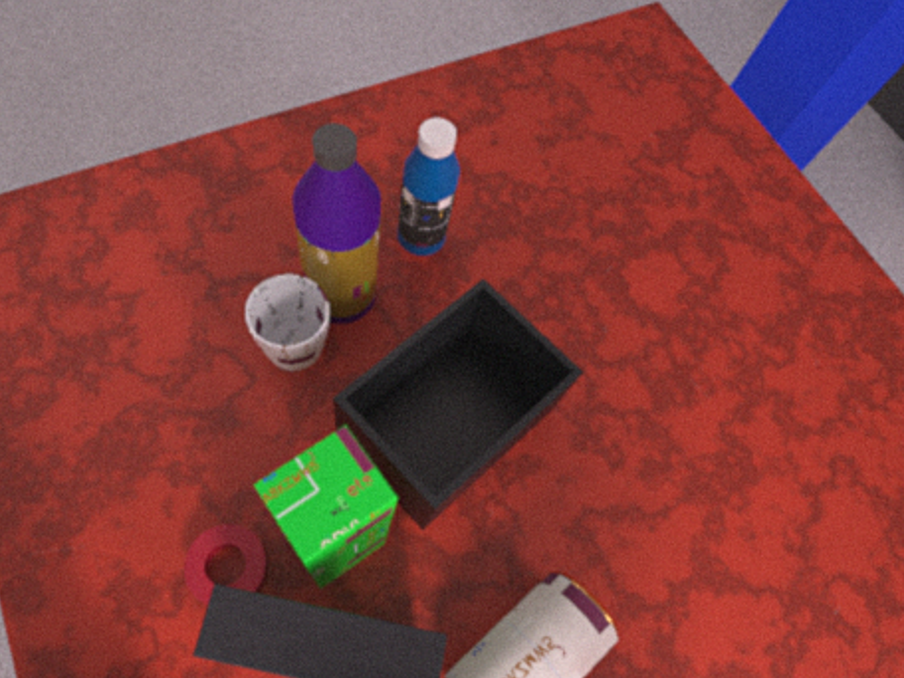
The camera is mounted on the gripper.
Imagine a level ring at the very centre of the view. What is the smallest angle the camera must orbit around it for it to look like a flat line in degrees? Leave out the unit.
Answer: 62
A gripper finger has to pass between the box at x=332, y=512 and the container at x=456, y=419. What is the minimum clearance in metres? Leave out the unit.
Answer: 0.025
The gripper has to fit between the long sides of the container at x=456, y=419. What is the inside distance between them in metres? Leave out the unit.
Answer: 0.099
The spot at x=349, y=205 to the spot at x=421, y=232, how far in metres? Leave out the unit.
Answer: 0.155
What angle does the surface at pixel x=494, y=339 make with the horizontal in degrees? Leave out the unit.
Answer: 90
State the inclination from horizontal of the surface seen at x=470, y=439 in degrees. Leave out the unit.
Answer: 0
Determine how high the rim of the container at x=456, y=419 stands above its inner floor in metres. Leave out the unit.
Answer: 0.086
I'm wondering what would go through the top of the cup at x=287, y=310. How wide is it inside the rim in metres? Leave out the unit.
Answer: 0.065
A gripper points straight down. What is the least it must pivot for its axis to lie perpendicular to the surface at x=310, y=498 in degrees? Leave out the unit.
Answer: 0
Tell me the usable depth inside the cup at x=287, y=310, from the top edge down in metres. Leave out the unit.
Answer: 0.062
